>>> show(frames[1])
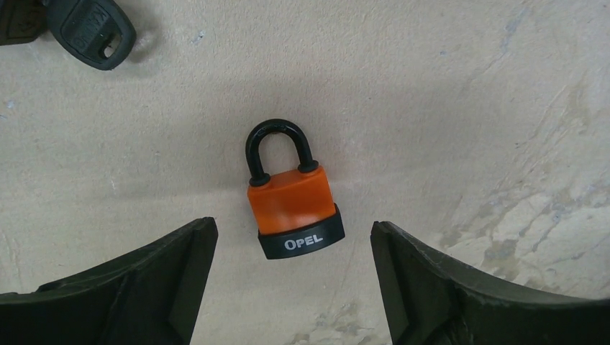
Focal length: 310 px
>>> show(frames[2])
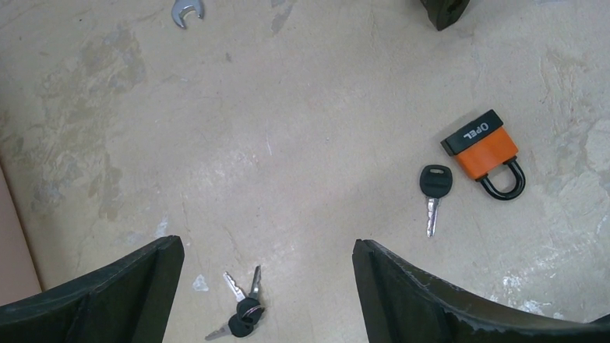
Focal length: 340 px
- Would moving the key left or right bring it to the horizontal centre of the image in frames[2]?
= left
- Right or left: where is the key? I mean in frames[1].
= left
